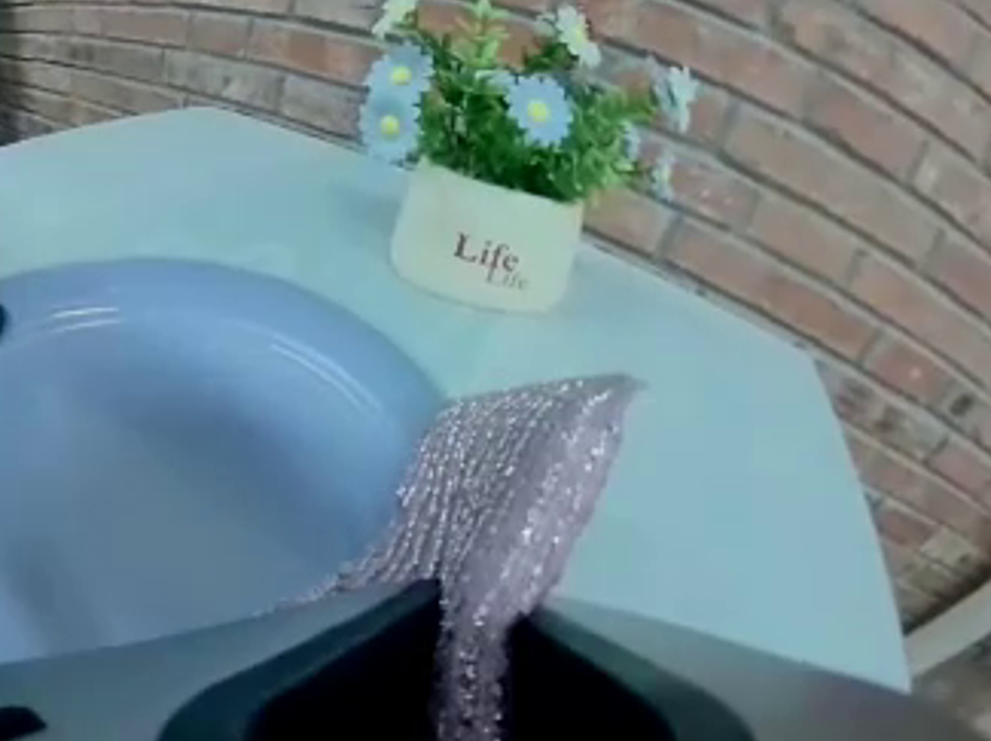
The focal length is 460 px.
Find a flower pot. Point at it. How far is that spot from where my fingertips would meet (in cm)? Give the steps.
Where the fingertips would meet: at (436, 583), depth ≈ 10.7 cm
Flower pot: at (483, 245), depth ≈ 26.3 cm
Forward = object depth − fingertip depth = 26.3 − 10.7 = 15.6 cm
Right of the fingertips ≈ 1.7 cm
Down from the fingertips ≈ -12.3 cm
Straight-line distance = √(forward² + right² + down²) = √(15.6² + 1.7² + (-12.3)²) = 19.9 cm
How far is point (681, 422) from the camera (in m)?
0.253
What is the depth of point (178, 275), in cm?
20.2
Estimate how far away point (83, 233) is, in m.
0.244
